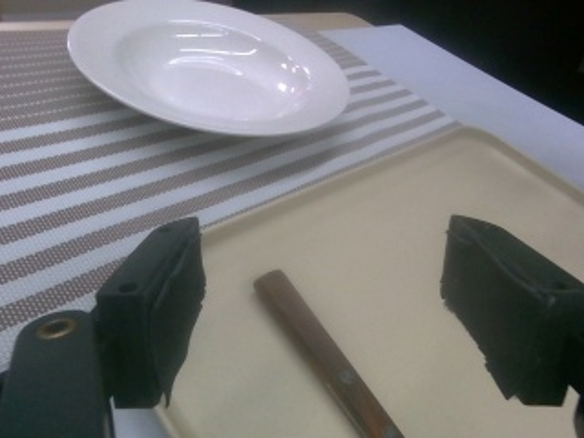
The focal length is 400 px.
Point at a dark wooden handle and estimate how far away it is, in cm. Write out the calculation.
Location: (274, 291)
Endpoints: (315, 368), (340, 350)
Span in the image = sqrt((340 - 315)^2 + (368 - 350)^2) = 31 px
Actual span ≈ 1.4 cm
Depth = focal length * actual span / span in the image = 400 * 1.4 / 31 = 18.1 cm
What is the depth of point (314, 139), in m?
0.32
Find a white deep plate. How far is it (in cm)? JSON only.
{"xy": [203, 64], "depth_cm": 34.9}
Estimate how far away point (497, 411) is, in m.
0.19
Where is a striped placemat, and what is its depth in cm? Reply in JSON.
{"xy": [44, 176], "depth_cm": 22.3}
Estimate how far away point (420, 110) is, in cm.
41.3
